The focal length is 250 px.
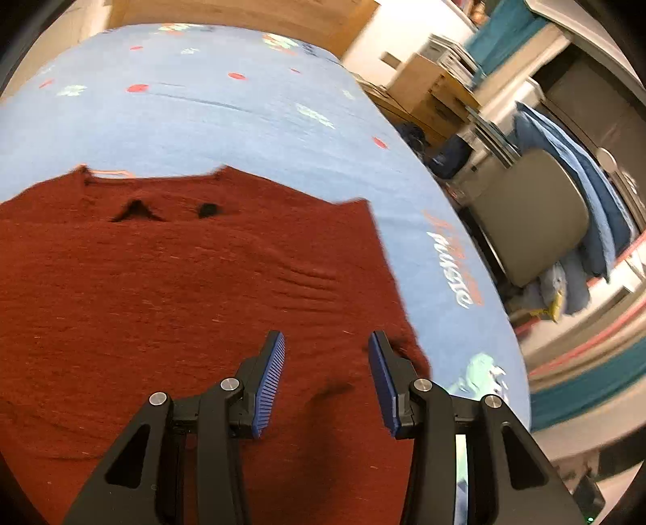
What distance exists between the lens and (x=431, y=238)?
1.442 ft

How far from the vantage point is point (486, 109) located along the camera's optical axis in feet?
4.109

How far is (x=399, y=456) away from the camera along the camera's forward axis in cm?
16.5

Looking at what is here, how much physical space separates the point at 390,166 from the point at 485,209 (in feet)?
1.954

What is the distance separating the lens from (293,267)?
0.223m

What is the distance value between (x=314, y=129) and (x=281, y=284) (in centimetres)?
38.2

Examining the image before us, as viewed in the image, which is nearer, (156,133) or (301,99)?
(156,133)

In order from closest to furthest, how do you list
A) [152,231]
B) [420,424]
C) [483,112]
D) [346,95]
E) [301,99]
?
[420,424]
[152,231]
[301,99]
[346,95]
[483,112]

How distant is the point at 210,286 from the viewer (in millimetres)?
183

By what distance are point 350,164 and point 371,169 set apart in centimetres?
5.5

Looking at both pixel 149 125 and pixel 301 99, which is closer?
pixel 149 125

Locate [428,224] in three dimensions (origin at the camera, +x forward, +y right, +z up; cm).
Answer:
(46.2, 21.1, 9.4)

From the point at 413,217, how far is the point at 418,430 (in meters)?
0.434

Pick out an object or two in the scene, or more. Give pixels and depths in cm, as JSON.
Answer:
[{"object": "sweater", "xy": [161, 290], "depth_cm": 16.3}, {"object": "grey chair", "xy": [533, 214], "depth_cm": 63.5}]

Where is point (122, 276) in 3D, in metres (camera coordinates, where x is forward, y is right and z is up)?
(0.151, -0.164, -0.004)

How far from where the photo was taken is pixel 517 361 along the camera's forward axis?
0.419 m

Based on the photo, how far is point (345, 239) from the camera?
0.273 m

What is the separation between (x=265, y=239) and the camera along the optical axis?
229 millimetres
